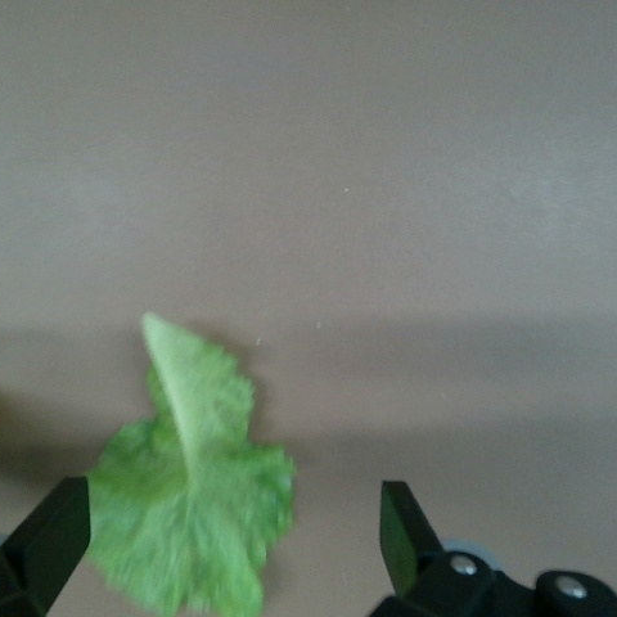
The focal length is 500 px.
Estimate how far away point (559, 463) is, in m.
0.277
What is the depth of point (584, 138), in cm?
26.1
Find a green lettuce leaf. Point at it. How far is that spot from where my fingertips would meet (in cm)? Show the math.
Where the fingertips would meet: at (239, 491), depth ≈ 16.4 cm
Green lettuce leaf: at (189, 500), depth ≈ 25.5 cm
Forward = object depth - fingertip depth = 25.5 - 16.4 = 9.1 cm
Right of the fingertips ≈ -3.2 cm
Down from the fingertips ≈ 3.8 cm
Straight-line distance = √(forward² + right² + down²) = √(9.1² + (-3.2)² + 3.8²) = 10.4 cm
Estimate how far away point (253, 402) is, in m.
0.270
